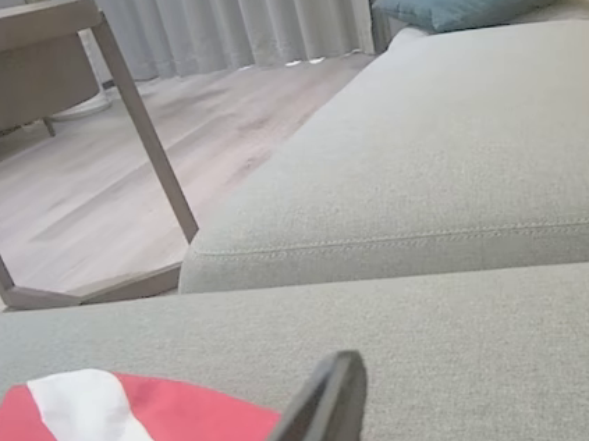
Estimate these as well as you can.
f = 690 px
What's the distance to the spot at [99, 135] from the camera position? [millimetres] Number only.
3257

More than 2300 mm between the camera and the spot at [336, 132]?
no

Please give distance of the spot at [99, 135] from the spot at [336, 132]. [millimetres] Number only.
2458

Pick the farther one: the spot at [397, 393] or the spot at [453, 267].
spot at [453, 267]

